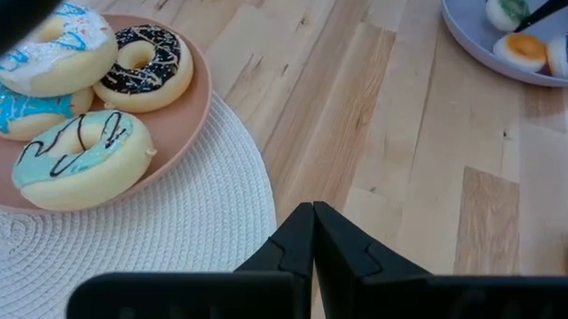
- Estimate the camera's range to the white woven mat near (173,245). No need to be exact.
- Maybe 0.21 metres.
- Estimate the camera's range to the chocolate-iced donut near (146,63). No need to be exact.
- Maybe 0.25 metres.
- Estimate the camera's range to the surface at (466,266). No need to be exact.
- Maybe 0.21 metres.
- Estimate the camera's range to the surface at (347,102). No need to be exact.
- Maybe 0.28 metres.
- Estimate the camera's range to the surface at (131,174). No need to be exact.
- Maybe 0.19 metres.
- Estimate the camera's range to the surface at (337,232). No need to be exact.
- Maybe 0.08 metres.
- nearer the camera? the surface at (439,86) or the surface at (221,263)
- The surface at (221,263), it seems.
